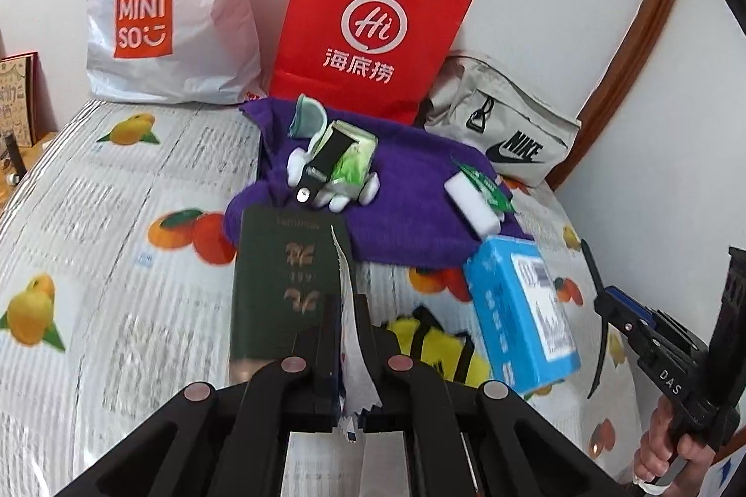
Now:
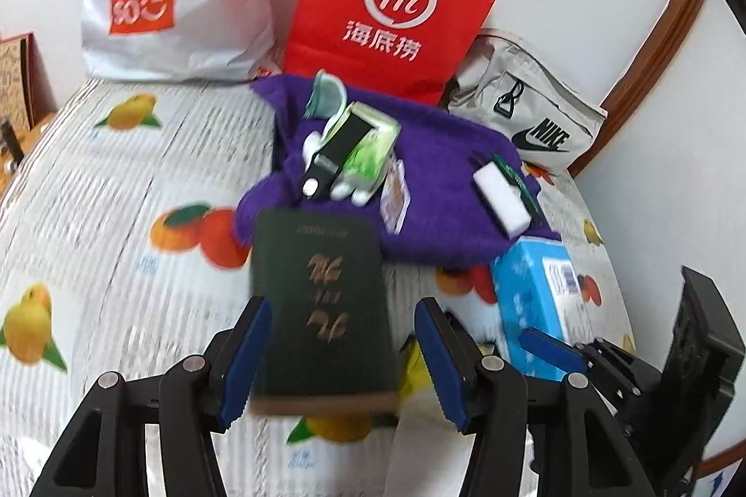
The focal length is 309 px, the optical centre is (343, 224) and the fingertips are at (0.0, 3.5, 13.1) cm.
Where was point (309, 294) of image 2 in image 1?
[285, 276]
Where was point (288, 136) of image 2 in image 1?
[272, 151]
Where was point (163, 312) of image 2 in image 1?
[157, 300]
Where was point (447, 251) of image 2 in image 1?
[418, 250]
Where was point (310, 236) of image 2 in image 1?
[287, 228]
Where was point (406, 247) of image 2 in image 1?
[379, 247]
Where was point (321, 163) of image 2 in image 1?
[312, 173]
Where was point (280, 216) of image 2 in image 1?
[260, 212]
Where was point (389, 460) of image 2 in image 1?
[364, 442]
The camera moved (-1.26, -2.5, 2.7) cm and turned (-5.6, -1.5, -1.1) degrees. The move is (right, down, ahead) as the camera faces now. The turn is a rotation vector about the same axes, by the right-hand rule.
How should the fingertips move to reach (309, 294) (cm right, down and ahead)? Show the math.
In image 1: (285, 276)
Lens distortion: small
Without the rotation = (285, 276) rotated by (5.6, 1.5, 1.1) degrees = (293, 244)
Shift in y = 244 − 294 = -50 px
Pixels from centre = 244 − 224 = 20 px
Depth = (focal length × move down − pixels from centre × move ahead) ÷ shift = (309 × (-2.5) − 20 × 2.7) ÷ (-50) = (-772.5 − 54) ÷ (-50) = -826.5 ÷ (-50) = 16.5 cm
Right of the camera = (x − centre x) × depth ÷ focal length = (309 − 343) × 16.5 ÷ 309 = -1.8 cm
Down from the camera = (y − centre y) × depth ÷ focal length = (294 − 224) × 16.5 ÷ 309 = 3.7 cm
From the fingertips = (right, down, depth) − fingertips = (-1.8, 3.7, 16.5) − (0.0, 3.5, 13.1) = (-1.8, 0.2, 3.4) cm
Between the fingers? no
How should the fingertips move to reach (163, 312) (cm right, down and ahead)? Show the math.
In image 1: (157, 300)
Lens distortion: large, but it mostly cancels out here
Without the rotation = (157, 300) rotated by (5.6, 1.5, 1.1) degrees = (170, 264)
Shift in y = 264 − 312 = -48 px
Pixels from centre = 264 − 224 = 40 px
Depth = (focal length × move down − pixels from centre × move ahead) ÷ shift = (309 × (-2.5) − 40 × 2.7) ÷ (-48) = (-772.5 − 108) ÷ (-48) = -880.5 ÷ (-48) = 18.3 cm
Right of the camera ≈ -12.6 cm
Down from the camera ≈ 6.1 cm
From the fingertips = (right, down, depth) − fingertips = (-12.6, 6.1, 18.3) − (0.0, 3.5, 13.1) = (-12.6, 2.6, 5.2) cm
Between the fingers? no
